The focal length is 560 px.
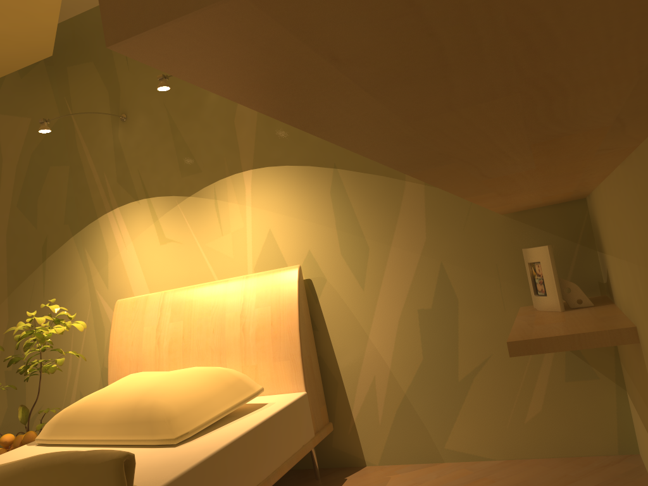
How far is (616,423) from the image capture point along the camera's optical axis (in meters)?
2.03

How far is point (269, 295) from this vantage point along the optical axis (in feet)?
7.93

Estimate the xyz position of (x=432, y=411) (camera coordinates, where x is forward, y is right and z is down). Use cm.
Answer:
(227, 44, 68)

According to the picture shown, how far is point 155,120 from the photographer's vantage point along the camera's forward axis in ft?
9.06

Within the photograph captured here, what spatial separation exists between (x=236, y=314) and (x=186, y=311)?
0.90 feet

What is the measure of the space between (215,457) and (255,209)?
3.99 feet

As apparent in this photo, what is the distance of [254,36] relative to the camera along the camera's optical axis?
243 millimetres

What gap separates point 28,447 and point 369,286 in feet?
4.80

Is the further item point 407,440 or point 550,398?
point 407,440

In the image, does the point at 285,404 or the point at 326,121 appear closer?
the point at 326,121

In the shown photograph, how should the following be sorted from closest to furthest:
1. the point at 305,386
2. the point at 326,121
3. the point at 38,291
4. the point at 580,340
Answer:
the point at 326,121 < the point at 580,340 < the point at 305,386 < the point at 38,291

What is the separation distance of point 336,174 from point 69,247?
1.55 metres

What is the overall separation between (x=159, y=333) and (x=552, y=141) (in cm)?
225

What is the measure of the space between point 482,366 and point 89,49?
8.10 feet

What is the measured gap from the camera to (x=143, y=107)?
2787 mm

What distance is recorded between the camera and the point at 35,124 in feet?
10.0

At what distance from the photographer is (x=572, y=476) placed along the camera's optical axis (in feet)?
6.29

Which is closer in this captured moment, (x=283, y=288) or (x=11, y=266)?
(x=283, y=288)

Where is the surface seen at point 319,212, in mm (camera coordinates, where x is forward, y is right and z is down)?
(2445, -18, -134)

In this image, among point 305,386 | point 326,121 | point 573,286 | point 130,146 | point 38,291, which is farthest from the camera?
point 38,291

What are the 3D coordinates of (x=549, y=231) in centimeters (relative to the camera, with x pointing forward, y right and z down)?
(210, 85, -4)

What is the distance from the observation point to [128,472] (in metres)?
1.27

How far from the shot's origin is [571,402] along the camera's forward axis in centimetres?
208
